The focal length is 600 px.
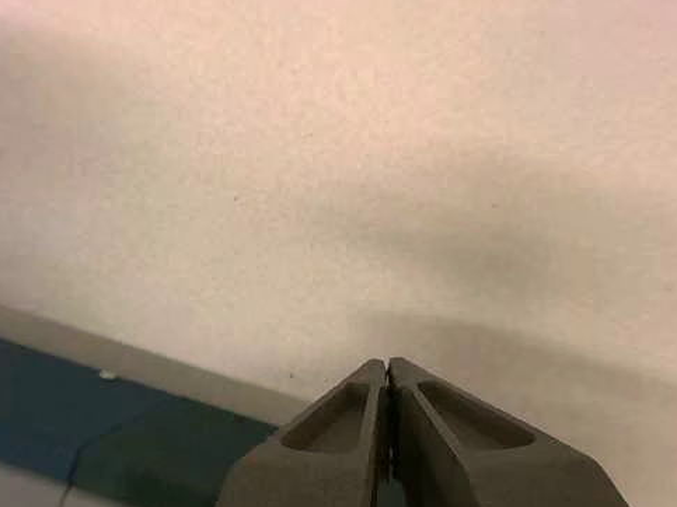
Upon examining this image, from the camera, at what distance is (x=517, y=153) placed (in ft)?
0.749

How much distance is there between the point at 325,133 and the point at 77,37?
110 mm

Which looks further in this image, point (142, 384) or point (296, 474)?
point (142, 384)

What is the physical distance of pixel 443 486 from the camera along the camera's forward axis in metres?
0.091

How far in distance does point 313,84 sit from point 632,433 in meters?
0.180

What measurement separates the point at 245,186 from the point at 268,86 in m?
0.041

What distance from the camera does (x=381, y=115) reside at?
0.234 metres

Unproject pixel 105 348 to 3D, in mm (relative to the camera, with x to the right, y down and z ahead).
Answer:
(-91, 37, 235)

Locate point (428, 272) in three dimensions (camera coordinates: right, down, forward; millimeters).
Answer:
(34, 7, 227)

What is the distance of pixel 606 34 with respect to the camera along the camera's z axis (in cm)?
22.9

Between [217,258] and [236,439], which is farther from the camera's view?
[217,258]

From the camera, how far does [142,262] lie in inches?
9.33

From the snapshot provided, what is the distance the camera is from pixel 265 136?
237 mm

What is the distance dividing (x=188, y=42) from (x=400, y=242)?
117mm

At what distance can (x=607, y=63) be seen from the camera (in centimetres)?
22.8

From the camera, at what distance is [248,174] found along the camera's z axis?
236mm

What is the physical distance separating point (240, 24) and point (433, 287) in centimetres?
13.0

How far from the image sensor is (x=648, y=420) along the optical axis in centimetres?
21.6

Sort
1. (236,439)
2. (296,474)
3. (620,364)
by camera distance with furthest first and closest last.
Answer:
(620,364)
(236,439)
(296,474)

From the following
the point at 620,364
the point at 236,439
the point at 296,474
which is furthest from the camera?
the point at 620,364

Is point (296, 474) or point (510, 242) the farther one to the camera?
point (510, 242)

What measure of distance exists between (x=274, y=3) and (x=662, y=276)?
0.184 m

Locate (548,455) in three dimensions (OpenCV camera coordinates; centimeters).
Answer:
(3.0, 2.9, 8.4)
